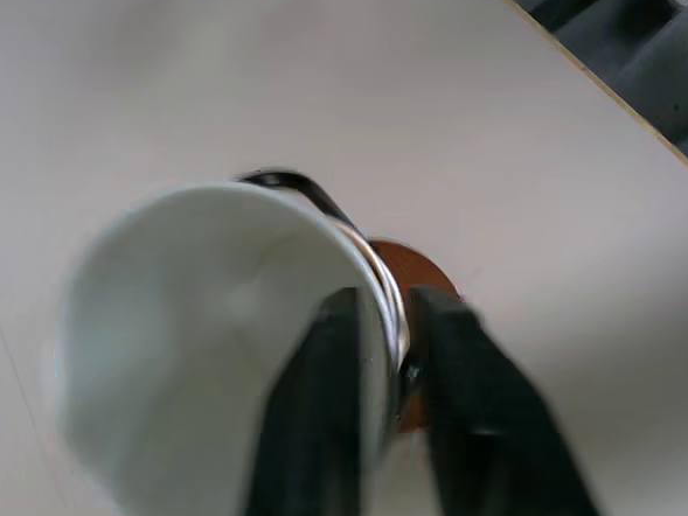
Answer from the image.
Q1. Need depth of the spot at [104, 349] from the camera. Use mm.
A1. 108

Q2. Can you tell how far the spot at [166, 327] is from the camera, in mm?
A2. 126

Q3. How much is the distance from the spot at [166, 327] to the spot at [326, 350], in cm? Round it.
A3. 7

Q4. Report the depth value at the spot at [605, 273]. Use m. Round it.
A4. 0.21

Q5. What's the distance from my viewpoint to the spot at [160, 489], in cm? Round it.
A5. 10

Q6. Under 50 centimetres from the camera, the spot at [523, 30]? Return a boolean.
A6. True

